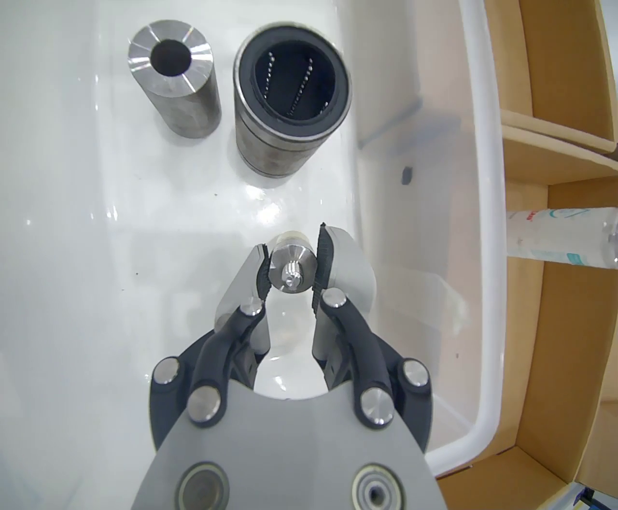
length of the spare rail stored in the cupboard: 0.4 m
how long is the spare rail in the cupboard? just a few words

it's 0.4 m long

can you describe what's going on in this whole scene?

a grey two-jawed gripper is holding a small metal part over a white plastic tub. two hollow metal cylinders stand in the tub, one of them with a dark lining. to the right there are tan compartments and a clear bottle with a label lying on its side.

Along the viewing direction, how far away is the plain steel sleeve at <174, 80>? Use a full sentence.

Looking through the camera, the plain steel sleeve at <174, 80> is about 10.3 cm away.

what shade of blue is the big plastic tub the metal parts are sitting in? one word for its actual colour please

white

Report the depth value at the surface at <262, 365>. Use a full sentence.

In this image, the depth of the surface at <262, 365> is roughly 17.2 cm.

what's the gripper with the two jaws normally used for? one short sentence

it's used for grabbing and holding objects so a robot can move them.

